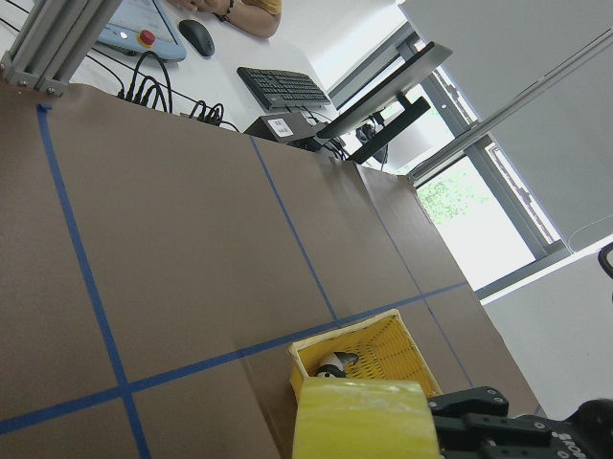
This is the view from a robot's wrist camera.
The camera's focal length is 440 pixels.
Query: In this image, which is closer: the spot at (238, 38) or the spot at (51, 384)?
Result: the spot at (51, 384)
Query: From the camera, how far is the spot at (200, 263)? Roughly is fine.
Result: 59 cm
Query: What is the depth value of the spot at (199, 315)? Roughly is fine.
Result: 54 cm
